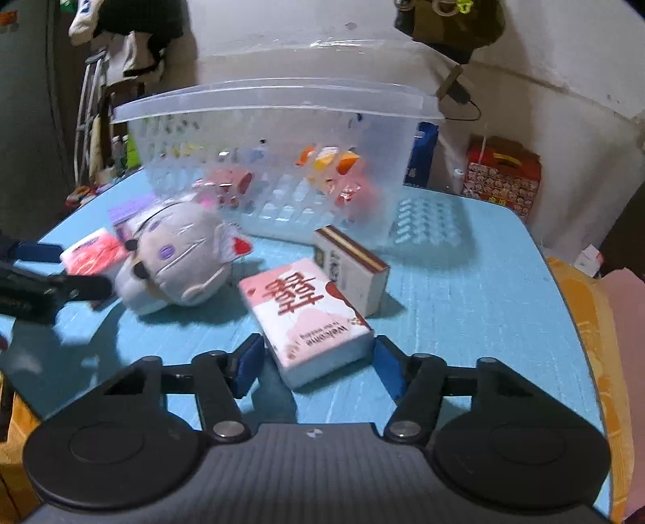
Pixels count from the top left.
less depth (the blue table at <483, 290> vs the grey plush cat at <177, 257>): grey plush cat
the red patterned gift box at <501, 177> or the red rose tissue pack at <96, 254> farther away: red patterned gift box
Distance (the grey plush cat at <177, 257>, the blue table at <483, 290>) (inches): 9
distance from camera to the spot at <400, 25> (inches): 22
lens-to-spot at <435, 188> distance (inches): 38
